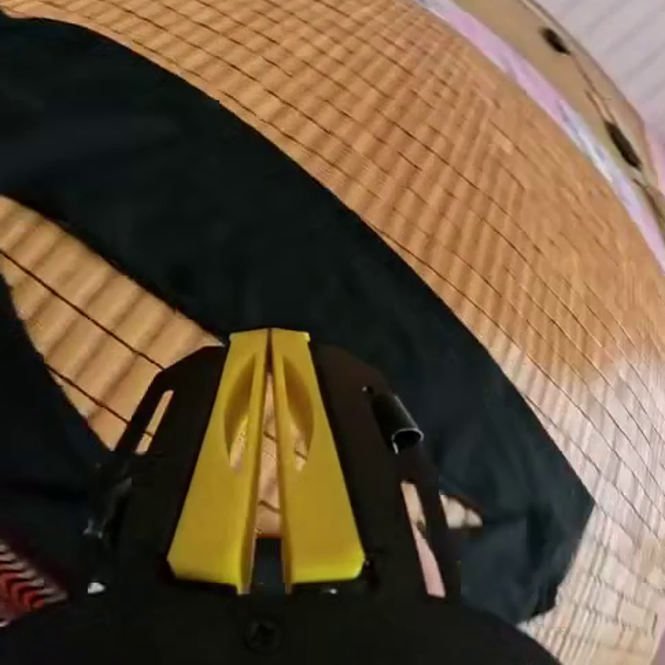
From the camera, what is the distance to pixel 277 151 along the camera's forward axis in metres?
0.33

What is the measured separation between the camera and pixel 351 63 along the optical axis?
1.405ft

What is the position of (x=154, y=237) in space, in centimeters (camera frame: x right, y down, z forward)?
(-13.0, -7.1, 25.9)

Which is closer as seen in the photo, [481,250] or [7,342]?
[7,342]

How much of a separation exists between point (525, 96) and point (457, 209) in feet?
1.52

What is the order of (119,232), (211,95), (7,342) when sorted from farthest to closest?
1. (211,95)
2. (119,232)
3. (7,342)

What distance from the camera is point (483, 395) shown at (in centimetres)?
36.1

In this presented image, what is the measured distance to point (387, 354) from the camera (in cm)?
32.2

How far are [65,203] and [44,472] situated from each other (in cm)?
19.4

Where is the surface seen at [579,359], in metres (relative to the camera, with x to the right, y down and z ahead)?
(0.329, 0.036, 0.462)

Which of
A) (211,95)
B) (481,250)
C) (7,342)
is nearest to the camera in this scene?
(7,342)

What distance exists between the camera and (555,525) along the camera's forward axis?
1.228 ft

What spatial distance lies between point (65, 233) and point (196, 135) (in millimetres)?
146

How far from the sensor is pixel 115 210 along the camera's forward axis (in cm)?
24.9

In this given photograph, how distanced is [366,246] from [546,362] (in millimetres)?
260

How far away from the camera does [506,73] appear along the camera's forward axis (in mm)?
641

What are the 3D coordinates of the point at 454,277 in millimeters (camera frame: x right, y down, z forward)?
(124, -54, 382)

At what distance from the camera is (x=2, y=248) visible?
203 mm

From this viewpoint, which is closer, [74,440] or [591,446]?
[74,440]

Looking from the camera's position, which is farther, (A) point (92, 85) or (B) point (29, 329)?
(A) point (92, 85)

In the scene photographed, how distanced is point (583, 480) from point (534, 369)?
0.17 m

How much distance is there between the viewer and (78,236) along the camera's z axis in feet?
0.76

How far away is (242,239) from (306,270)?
0.06 metres
